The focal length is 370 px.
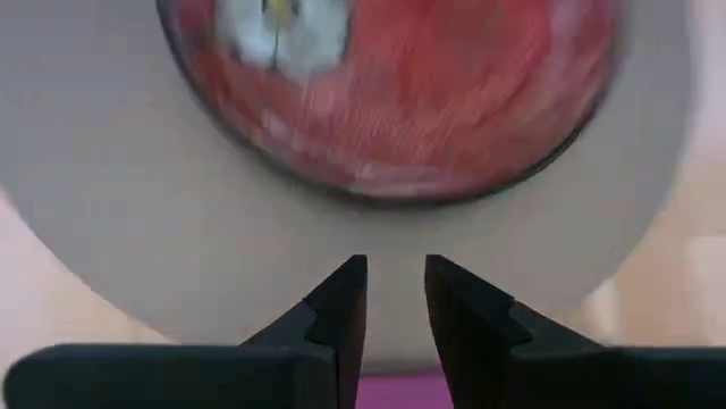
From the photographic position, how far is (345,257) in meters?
0.171

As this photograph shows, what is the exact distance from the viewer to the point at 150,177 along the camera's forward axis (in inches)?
6.51

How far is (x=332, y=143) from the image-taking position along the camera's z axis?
0.166 metres

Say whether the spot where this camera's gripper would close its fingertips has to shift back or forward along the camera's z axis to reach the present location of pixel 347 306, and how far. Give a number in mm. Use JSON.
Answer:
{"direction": "back", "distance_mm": 37}

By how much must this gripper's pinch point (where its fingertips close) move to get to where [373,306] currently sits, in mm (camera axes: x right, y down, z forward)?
(-7, 26, 59)

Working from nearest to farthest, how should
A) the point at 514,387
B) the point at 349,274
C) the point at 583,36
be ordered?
the point at 514,387
the point at 349,274
the point at 583,36

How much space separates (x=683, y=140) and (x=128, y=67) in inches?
11.42

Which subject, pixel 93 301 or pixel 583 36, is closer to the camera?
pixel 93 301

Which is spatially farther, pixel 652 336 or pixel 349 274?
pixel 652 336

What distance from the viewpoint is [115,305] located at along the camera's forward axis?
15.6cm

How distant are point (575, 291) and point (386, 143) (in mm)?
118

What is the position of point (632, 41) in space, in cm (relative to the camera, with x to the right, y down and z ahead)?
(15.1, -9.5, 20.7)

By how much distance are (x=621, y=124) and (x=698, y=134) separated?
4.7cm

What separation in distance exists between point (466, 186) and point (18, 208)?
0.649 ft

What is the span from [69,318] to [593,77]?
0.261 meters

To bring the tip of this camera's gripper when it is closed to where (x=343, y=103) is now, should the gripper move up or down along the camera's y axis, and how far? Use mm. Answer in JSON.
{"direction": "up", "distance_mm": 67}

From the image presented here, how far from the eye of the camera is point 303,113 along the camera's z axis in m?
0.166

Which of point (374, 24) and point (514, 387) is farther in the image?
point (374, 24)

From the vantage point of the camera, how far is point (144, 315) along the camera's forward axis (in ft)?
0.514

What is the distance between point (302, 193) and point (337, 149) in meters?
0.027

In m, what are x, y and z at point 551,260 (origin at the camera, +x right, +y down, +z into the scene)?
(0.092, 0.026, 0.181)

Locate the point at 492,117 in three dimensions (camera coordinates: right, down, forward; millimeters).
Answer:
(61, -44, 177)

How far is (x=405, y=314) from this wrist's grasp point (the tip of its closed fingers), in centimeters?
6.7

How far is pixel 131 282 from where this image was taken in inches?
6.22

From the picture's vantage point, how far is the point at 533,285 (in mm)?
178

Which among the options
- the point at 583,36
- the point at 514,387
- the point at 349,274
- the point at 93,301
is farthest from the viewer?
the point at 583,36

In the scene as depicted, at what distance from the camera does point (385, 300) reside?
16.9 cm
